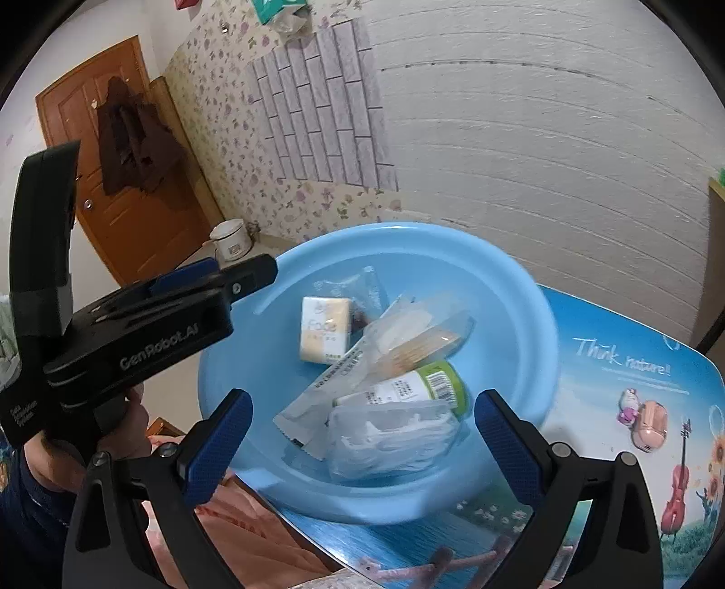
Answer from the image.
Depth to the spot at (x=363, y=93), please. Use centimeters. 62.9 cm
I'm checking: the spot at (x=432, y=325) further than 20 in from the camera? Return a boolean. false
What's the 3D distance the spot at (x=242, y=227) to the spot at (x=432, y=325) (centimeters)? 165.8 cm
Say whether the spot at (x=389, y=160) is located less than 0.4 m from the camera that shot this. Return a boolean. false
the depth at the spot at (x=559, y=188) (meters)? 0.492 m
